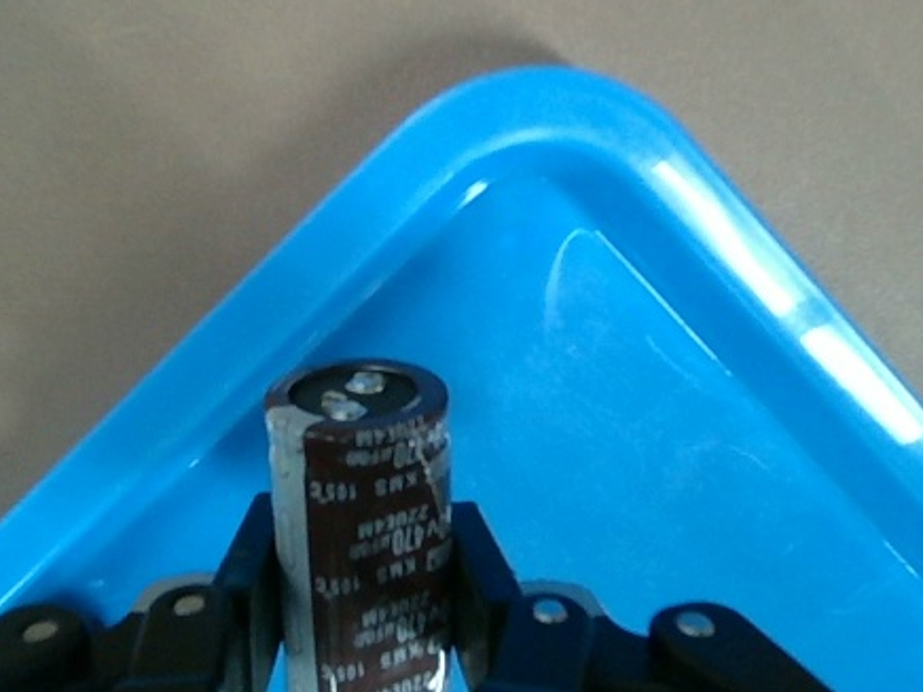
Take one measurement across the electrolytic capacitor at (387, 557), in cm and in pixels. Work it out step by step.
Actual span: about 2.7 cm
Opposite edges: (280, 563), (450, 555)
Span in the image = sqrt((450 - 280)^2 + (563 - 555)^2) = 170 px
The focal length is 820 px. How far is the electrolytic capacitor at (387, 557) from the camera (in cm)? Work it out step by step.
Distance = focal length * actual span / span in the image = 820 * 2.7 / 170 = 13.0 cm
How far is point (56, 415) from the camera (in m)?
0.196
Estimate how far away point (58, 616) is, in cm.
11.3
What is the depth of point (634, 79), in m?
0.177
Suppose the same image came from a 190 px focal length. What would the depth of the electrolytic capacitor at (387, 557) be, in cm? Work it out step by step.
Distance = focal length * actual span / span in the image = 190 * 2.7 / 170 = 3.0 cm
